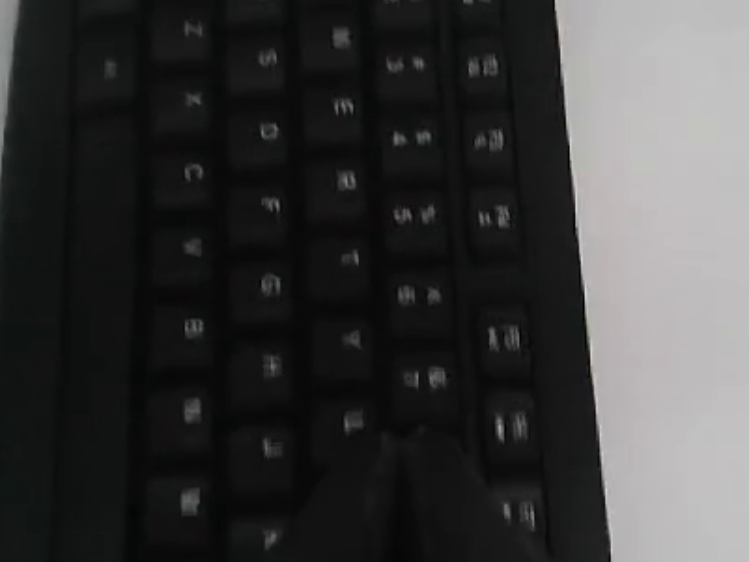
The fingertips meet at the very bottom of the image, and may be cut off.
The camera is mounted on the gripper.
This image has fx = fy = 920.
(1) For the tool to point directly at the keyboard located at (260, 215), does it move up or down in the camera picture?
Solution: Up.
(2) From the tips of the fingers, how far forward along the approach axis is the keyboard located at (260, 215)?
Solution: 4.6 inches forward.
(3) Whether the keyboard located at (260, 215) is to the gripper's right.
Solution: No
